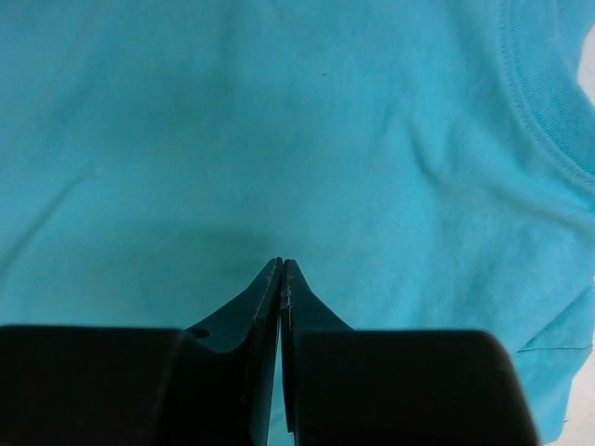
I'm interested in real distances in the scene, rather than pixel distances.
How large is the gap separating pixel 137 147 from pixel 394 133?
11.4 cm

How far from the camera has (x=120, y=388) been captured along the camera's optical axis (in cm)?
3.1

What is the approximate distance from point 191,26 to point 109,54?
36mm

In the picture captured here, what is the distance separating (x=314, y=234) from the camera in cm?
17.5

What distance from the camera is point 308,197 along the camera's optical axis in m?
0.170

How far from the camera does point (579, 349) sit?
18.9 centimetres

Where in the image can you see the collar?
(548, 111)

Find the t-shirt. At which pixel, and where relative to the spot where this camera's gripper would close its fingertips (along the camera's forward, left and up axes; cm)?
(279, 122), offset (1.0, 0.2, 6.3)

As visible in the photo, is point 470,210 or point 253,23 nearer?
point 253,23

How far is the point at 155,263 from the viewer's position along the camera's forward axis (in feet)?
0.576

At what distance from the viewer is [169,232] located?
0.172m

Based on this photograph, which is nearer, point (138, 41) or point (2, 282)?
point (138, 41)

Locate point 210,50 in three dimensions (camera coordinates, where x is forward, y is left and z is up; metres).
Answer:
(0.150, 0.036, 0.074)

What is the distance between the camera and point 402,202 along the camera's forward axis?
17.1 cm

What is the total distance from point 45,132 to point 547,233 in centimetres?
22.7

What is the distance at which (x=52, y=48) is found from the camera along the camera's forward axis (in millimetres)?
147

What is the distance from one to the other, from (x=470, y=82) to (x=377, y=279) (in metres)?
0.098

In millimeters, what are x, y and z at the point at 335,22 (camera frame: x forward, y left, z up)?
(148, -15, 84)
